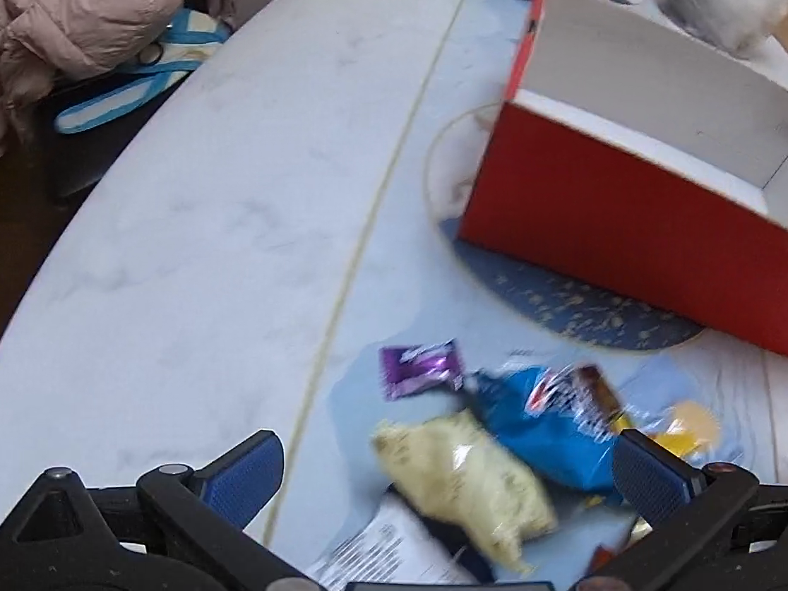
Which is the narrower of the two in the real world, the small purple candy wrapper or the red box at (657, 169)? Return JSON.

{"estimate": "small purple candy wrapper"}

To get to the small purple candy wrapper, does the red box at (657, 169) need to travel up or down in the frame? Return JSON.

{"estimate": "down"}

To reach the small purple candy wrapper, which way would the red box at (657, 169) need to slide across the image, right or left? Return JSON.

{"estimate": "left"}

